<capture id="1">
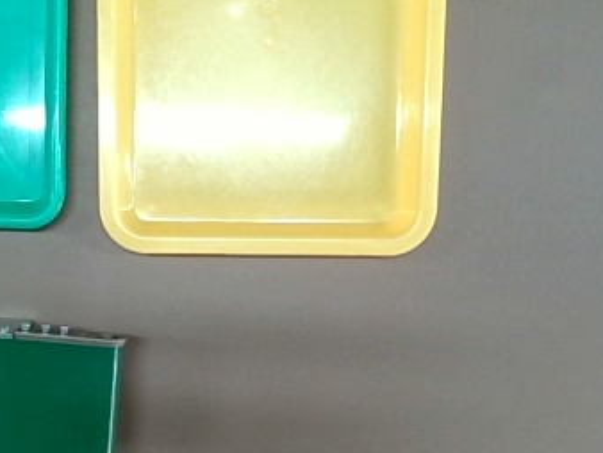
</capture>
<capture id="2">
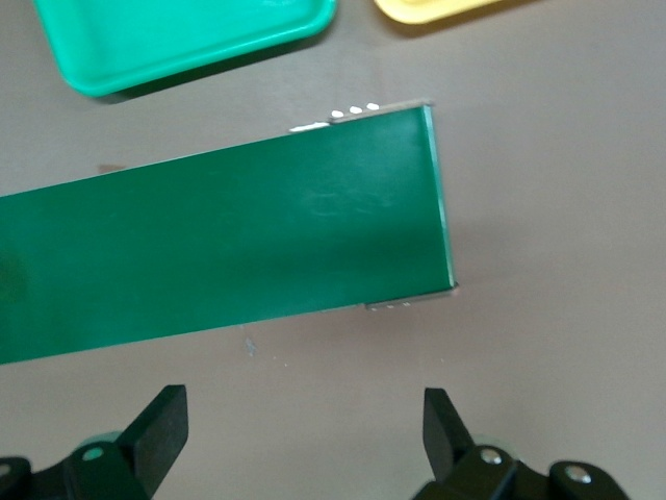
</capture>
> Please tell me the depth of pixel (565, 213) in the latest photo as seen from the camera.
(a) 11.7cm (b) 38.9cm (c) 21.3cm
b
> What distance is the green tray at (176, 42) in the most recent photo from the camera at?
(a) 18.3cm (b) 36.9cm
b
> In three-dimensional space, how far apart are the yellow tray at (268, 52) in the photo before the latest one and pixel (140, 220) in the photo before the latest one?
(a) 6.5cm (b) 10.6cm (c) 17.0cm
c
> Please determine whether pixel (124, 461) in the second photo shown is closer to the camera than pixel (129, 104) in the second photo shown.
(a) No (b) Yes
b
